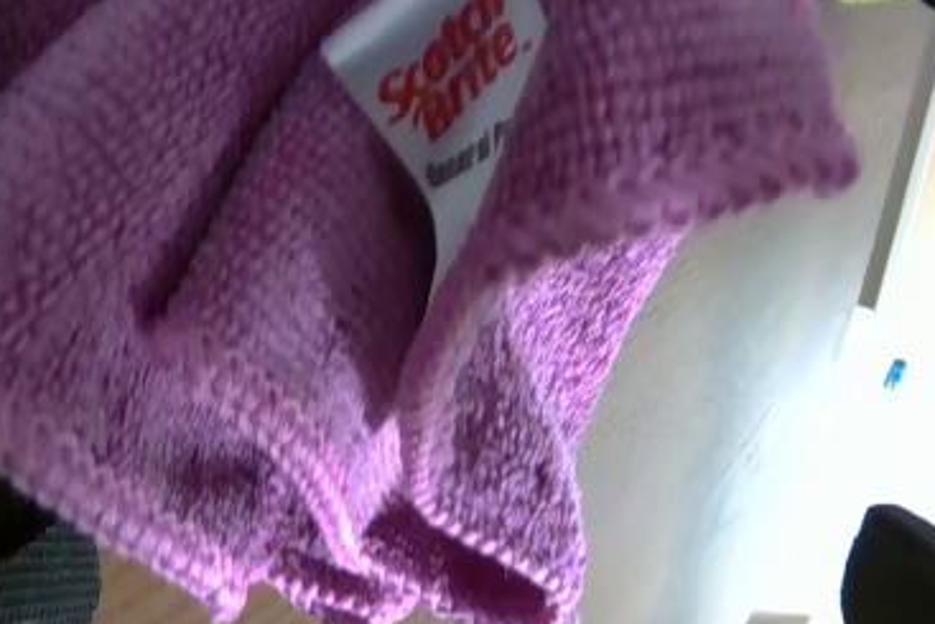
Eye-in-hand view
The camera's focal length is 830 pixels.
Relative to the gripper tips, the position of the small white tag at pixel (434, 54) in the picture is higher.
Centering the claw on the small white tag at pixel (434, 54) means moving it 0.2 centimetres to the left and 5.3 centimetres up.
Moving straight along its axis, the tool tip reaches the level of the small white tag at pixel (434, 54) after 1.4 centimetres.
